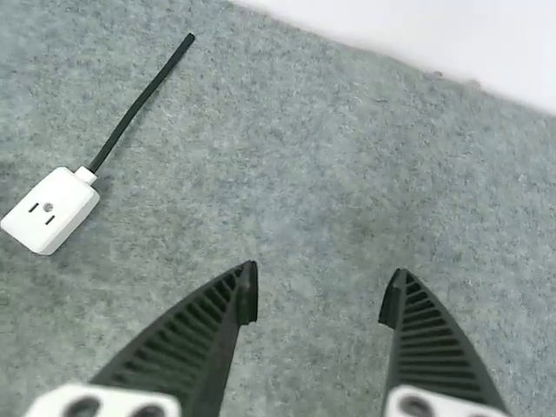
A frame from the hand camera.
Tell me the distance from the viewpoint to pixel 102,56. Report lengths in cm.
28.1 cm.
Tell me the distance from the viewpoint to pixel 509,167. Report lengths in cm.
32.8 cm.
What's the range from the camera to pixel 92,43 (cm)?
28.2 cm.
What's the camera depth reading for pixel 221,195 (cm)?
27.6 cm.
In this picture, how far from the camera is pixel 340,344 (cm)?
27.1 cm.
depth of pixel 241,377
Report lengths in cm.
25.4 cm.
